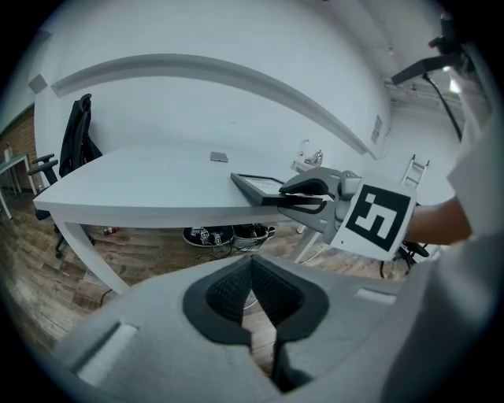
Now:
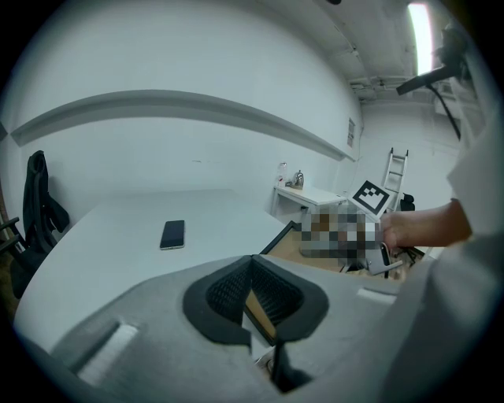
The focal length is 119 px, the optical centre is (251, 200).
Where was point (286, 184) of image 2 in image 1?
[305, 161]
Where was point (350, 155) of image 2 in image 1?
[373, 151]
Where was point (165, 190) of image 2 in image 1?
[201, 142]
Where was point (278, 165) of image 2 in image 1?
[301, 142]
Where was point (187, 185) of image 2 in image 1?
[220, 141]
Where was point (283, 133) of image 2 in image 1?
[311, 114]
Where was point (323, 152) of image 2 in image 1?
[346, 141]
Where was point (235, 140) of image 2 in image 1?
[268, 111]
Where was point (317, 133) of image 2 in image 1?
[343, 120]
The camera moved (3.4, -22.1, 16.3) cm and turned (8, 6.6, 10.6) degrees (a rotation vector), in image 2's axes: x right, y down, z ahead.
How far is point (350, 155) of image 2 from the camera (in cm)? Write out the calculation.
Same point in image 1: (373, 151)
Lens distortion: too large to triangulate
Depth by eye: about 206.3 cm
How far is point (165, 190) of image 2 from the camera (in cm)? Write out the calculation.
Same point in image 1: (201, 142)
Lens distortion: too large to triangulate
Depth by eye: about 88.2 cm
